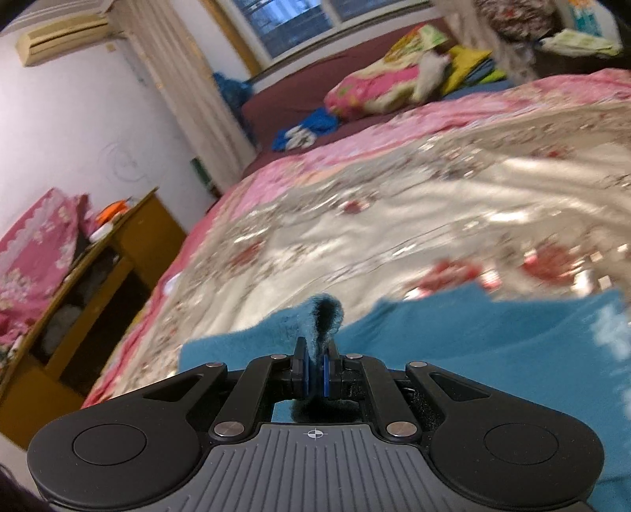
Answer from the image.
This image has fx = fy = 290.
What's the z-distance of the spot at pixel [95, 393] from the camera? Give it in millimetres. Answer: I'd say 555 millimetres.
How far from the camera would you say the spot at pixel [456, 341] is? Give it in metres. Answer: Depth: 0.258 metres.
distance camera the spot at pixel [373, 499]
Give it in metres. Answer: 0.037 metres.
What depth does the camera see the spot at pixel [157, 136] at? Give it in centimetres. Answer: It's roughly 188.8 centimetres from the lens.
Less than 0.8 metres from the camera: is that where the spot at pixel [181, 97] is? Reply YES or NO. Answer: NO
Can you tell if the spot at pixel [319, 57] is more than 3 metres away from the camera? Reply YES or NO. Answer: NO
